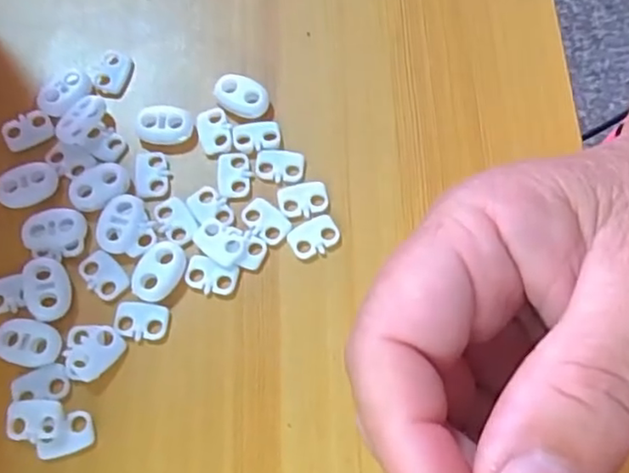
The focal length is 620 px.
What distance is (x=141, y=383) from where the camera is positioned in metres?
0.208

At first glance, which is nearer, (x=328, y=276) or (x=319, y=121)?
(x=328, y=276)

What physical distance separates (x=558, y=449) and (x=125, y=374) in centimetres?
14.8

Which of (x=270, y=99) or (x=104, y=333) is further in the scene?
(x=270, y=99)

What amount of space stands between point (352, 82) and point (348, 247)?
72 mm

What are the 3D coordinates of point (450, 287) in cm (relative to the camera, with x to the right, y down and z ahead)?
(2.6, 1.0, 12.0)

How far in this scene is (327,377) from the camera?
20.8 centimetres

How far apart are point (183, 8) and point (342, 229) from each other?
0.398 ft

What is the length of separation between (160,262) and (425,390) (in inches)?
5.08

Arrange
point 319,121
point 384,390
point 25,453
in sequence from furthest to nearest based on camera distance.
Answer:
point 319,121 → point 25,453 → point 384,390

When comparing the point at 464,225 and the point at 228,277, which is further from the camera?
the point at 228,277

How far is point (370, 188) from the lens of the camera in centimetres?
23.4

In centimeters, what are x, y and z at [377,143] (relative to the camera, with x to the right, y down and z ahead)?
(2.5, -3.6, 24.1)

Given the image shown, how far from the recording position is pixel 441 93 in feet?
0.822

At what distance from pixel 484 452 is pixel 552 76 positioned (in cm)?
18.3

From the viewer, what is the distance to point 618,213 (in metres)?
0.125

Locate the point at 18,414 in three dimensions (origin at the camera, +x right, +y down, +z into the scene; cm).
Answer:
(-9.6, 5.7, 20.0)

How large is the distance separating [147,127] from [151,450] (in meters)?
0.117

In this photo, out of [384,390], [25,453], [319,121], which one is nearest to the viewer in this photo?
[384,390]

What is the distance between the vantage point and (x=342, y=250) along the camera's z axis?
224 millimetres

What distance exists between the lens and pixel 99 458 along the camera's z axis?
0.657 ft

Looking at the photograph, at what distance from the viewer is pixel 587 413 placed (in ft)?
0.344

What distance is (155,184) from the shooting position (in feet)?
0.763
